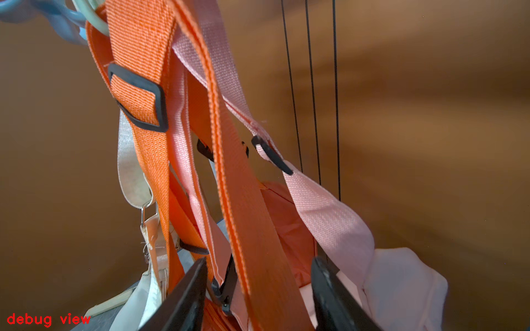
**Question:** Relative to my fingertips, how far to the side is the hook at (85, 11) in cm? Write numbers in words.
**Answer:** Left ten centimetres

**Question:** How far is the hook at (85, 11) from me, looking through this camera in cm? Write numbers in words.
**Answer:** Eleven centimetres

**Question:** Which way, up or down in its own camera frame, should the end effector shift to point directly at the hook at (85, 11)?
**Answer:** Up

